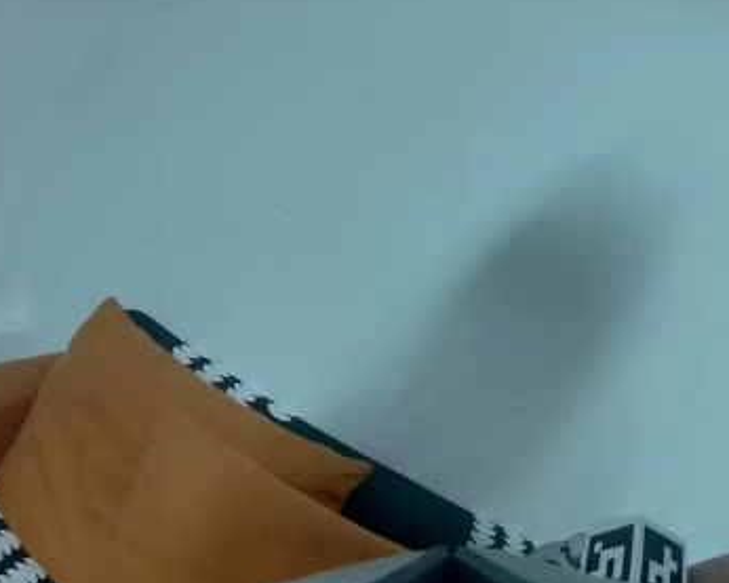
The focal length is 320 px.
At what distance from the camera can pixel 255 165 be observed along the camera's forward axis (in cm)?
56.5

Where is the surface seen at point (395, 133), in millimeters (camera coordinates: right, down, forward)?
(40, -251, 511)

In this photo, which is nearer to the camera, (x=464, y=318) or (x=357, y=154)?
(x=464, y=318)

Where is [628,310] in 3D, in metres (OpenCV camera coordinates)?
(0.402, 0.004, 0.392)

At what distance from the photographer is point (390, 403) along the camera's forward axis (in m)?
0.471

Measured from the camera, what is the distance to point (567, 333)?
0.415 metres

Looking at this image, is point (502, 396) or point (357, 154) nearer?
point (502, 396)

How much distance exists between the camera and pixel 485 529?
0.393 m

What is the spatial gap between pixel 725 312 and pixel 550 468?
429mm

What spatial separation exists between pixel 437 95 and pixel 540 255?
0.306 meters

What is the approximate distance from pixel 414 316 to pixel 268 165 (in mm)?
353

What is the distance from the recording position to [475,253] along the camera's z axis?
1.517 ft

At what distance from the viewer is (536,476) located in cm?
39.9

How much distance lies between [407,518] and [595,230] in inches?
21.16

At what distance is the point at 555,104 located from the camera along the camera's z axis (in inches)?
17.94

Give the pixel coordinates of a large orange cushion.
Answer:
[224,558]

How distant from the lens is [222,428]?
1.233 ft
